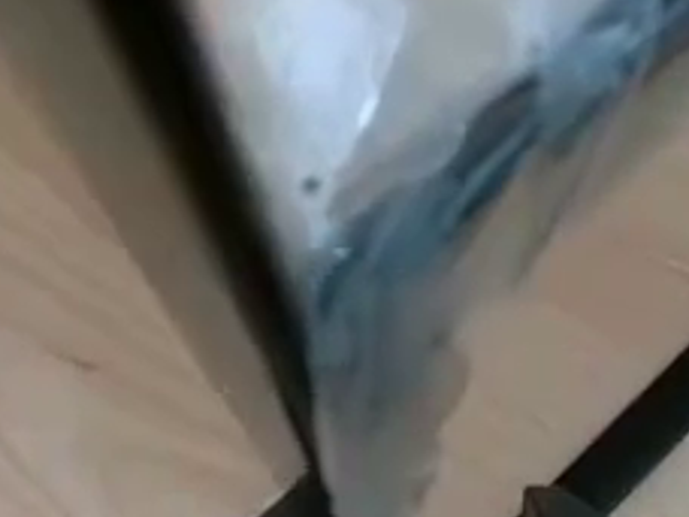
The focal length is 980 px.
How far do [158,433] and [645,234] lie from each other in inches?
4.21

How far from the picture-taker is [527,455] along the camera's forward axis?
7.23 inches

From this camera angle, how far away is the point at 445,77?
21.4cm

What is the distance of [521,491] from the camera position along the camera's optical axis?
7.11 inches

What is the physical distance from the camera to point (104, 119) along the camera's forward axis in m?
0.223

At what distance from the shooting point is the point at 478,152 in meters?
0.207

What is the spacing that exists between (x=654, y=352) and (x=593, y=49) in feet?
0.219

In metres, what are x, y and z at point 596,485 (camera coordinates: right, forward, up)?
(0.047, 0.178, -0.042)

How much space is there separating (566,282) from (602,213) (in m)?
0.017

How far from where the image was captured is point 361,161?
20.7 centimetres

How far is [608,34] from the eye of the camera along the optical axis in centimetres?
21.4

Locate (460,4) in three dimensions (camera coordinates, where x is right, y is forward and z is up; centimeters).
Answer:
(2.5, 22.1, 5.5)

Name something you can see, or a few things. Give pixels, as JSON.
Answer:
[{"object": "black shelf leg", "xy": [234, 216]}]

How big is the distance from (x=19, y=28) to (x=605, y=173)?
14.2 cm

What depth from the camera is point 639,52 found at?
21.2cm
